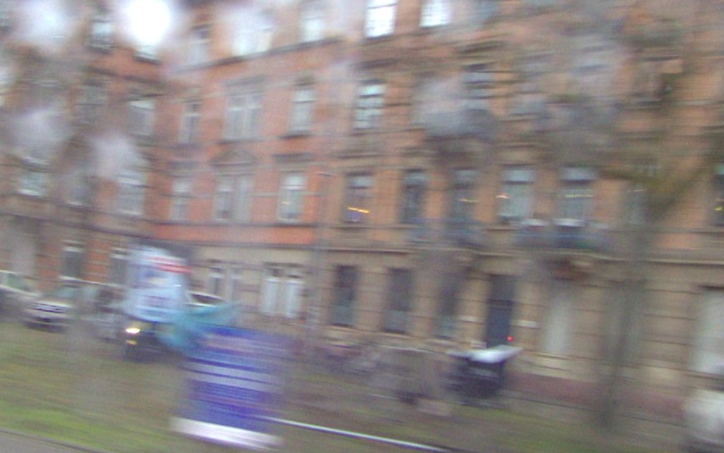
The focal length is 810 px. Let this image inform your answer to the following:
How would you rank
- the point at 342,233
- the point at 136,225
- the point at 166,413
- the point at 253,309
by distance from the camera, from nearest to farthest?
the point at 253,309 < the point at 166,413 < the point at 342,233 < the point at 136,225

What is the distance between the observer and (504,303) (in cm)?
2848

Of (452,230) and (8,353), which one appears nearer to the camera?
(8,353)

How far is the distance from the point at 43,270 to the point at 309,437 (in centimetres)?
3113

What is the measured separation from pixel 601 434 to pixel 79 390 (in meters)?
6.76

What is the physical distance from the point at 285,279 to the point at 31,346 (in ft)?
59.2

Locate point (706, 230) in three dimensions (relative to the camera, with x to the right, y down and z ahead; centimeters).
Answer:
(943, 24, 2525)

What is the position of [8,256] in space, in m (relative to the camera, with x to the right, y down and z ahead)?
(-16.56, 1.19, 36.12)

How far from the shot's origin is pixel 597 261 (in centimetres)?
2662

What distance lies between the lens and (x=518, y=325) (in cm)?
2786

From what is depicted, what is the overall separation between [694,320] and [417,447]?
17.8 m

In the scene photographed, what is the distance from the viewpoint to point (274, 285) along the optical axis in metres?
34.7

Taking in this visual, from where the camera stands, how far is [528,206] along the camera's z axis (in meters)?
28.5

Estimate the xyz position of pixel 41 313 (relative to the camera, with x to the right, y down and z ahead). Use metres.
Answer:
(-8.77, 2.22, 21.15)

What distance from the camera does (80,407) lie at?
30.3 ft

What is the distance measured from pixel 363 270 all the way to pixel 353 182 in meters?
3.56

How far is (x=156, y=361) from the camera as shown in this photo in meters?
15.6

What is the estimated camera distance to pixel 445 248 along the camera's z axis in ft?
94.1

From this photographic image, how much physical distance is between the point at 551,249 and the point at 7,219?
23.4m

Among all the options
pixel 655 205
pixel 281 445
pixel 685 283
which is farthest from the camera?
pixel 685 283

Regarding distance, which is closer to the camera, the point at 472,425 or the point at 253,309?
the point at 253,309

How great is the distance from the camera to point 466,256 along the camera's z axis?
2840cm

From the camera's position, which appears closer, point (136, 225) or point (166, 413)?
point (166, 413)
